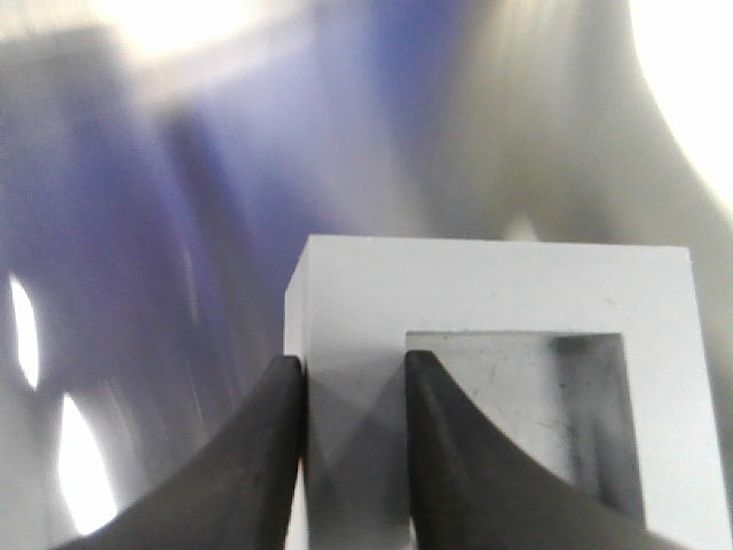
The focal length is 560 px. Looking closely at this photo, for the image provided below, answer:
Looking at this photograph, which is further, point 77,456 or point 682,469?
point 77,456

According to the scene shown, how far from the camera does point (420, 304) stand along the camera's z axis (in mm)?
115

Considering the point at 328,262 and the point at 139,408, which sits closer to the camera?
the point at 328,262

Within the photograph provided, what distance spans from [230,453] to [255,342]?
8.04 inches

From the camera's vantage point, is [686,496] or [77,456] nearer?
[686,496]

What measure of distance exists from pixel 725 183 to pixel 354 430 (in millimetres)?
337

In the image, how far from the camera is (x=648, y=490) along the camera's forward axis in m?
0.11

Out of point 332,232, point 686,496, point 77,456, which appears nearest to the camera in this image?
point 686,496

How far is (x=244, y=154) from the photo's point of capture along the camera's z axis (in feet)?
1.02

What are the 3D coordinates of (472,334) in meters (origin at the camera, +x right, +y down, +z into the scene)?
(0.025, 0.017, 0.116)

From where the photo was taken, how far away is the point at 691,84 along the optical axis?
0.37 m

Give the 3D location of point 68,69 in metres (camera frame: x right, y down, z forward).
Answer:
(-0.161, -0.105, 0.330)

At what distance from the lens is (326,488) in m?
0.11

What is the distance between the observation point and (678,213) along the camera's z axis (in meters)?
0.33

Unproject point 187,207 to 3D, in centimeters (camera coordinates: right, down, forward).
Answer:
(-8.5, -2.3, 29.9)

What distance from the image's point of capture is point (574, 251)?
0.400 feet

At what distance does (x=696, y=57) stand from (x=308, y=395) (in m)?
0.39

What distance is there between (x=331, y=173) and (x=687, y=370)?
21.9 cm

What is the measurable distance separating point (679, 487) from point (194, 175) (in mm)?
258

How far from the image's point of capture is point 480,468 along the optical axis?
0.07 meters

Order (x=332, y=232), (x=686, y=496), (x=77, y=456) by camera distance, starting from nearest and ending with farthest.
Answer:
(x=686, y=496), (x=77, y=456), (x=332, y=232)

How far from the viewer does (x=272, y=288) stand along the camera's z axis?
0.971ft

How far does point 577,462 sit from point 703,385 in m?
0.03
